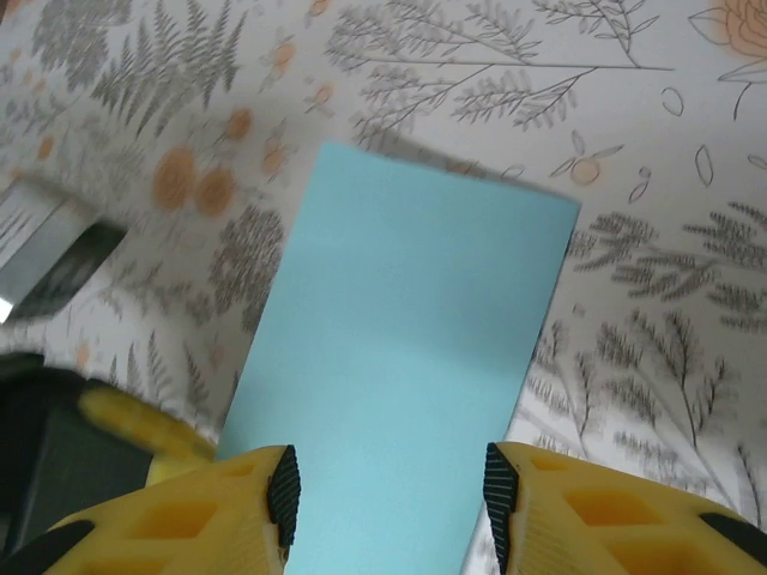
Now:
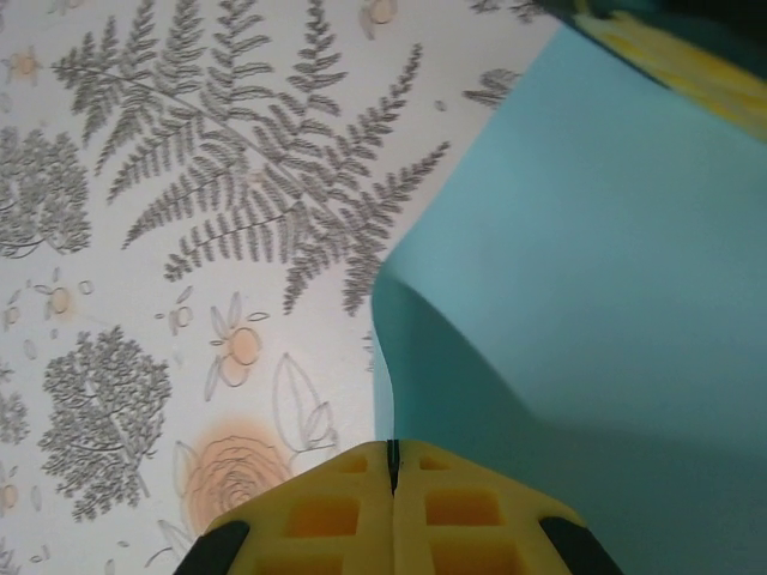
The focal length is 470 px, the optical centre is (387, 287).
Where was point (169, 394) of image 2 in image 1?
out of view
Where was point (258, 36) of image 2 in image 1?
[167, 378]
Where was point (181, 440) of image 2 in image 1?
out of view
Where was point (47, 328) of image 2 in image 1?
out of view
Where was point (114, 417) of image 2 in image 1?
out of view
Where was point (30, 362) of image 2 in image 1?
out of view
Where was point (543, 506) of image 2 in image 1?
on the gripper
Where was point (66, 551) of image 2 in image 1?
out of view
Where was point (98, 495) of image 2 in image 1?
out of view
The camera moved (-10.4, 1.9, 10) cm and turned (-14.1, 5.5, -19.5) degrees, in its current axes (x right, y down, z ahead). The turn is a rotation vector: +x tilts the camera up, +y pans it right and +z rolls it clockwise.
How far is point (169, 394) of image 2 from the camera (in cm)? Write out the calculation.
In image 1: out of view, so can't triangulate
Depth by eye ≈ 14.2 cm
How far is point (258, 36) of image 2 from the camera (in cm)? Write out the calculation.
In image 1: (167, 378)
Lens distortion: small
Corrected for the turn = (167, 378) rotated by (14.1, -5.5, 19.5) degrees = (110, 174)
Parallax in x = 110 - 258 = -148 px
Pixels from centre = 110 - 387 = -277 px
Depth = (focal length × move right - pixels from centre × move ahead) / parallax = (470 × (-10.4) - (-277) × 10) / (-148) = (-4888 - (-2770)) / (-148) = -2118 / (-148) = 14.3 cm
